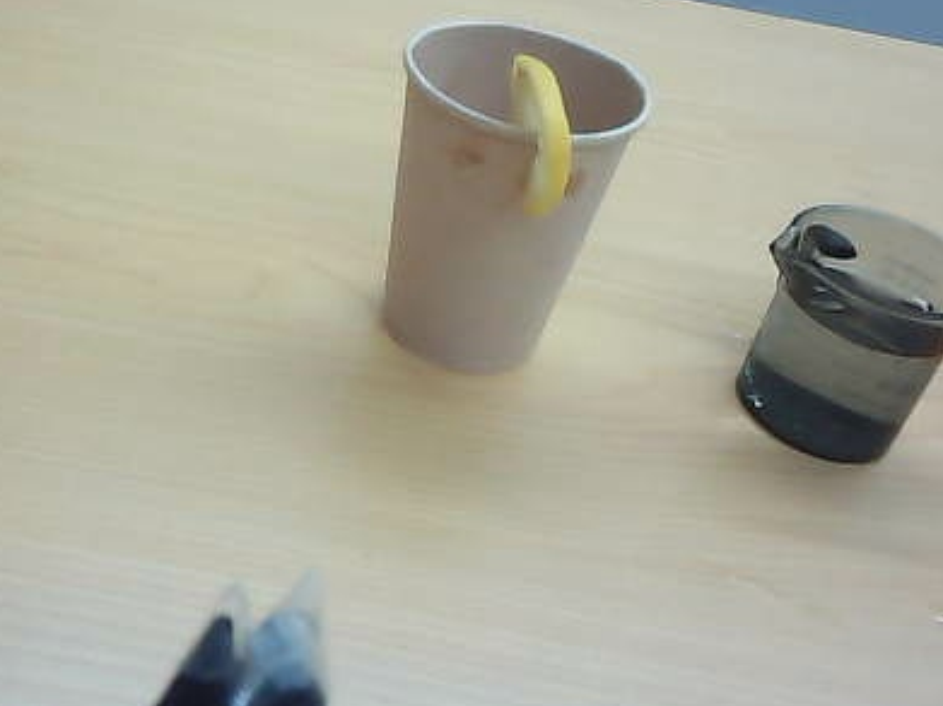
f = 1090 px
- How far left/right must the TCP travel to sit in line with the grey cup near column 864, row 333 in millimetres? Answer in JSON. Positive means right.
- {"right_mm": 156}
- From the camera, how far is the rum near column 833, row 379 in millimetres? Answer in JSON.
- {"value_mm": 329}
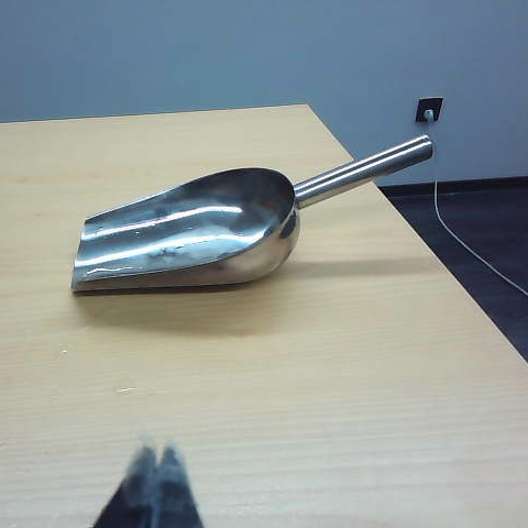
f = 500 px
- From the camera, how far is the steel scoop near column 189, row 231 in millimetres? Answer in JSON.
- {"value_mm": 381}
